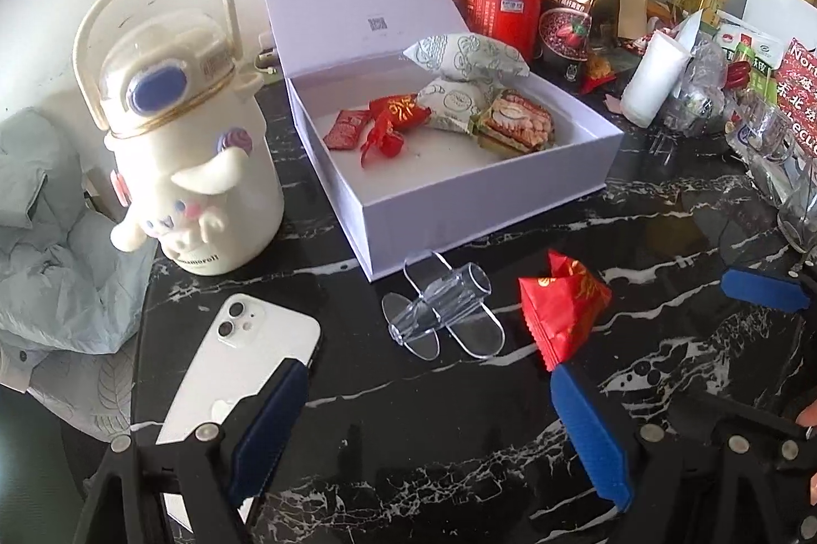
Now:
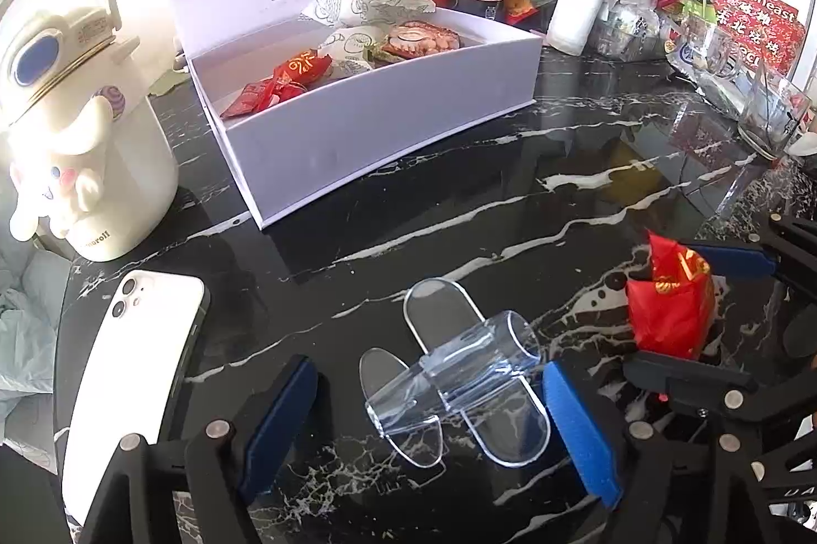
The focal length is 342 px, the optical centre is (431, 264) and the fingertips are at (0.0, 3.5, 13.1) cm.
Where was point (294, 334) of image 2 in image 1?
[400, 380]
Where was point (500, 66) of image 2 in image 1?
[586, 160]
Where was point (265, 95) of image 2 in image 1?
[368, 138]
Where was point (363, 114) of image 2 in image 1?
[473, 200]
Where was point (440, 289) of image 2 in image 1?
[515, 361]
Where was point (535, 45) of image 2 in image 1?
[617, 140]
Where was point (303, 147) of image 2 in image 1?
[421, 223]
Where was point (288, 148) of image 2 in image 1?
[409, 224]
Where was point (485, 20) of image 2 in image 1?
[572, 97]
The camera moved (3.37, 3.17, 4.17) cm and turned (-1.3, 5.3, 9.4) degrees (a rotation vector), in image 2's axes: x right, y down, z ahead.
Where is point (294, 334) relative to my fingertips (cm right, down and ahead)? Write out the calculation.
Same point in image 1: (400, 380)
Lens distortion: too large to triangulate
Depth by eye ≈ 13.0 cm
Right of the camera ≈ -5.6 cm
Down from the camera ≈ 2.8 cm
Offset = (right, down, depth) - fingertips = (-5.6, 2.8, 13.0) - (0.0, 3.5, 13.1) = (-5.6, -0.7, -0.1) cm
Is that point where the fingertips would close? no
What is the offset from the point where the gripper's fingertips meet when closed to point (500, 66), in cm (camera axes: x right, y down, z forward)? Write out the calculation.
Same point in image 1: (586, 160)
Lens distortion: too large to triangulate
Depth by eye ≈ 19.9 cm
Right of the camera ≈ 4.7 cm
Down from the camera ≈ -13.4 cm
Offset = (right, down, depth) - fingertips = (4.7, -13.4, 19.9) - (0.0, 3.5, 13.1) = (4.7, -16.9, 6.8) cm
Is that point where the fingertips would close? no
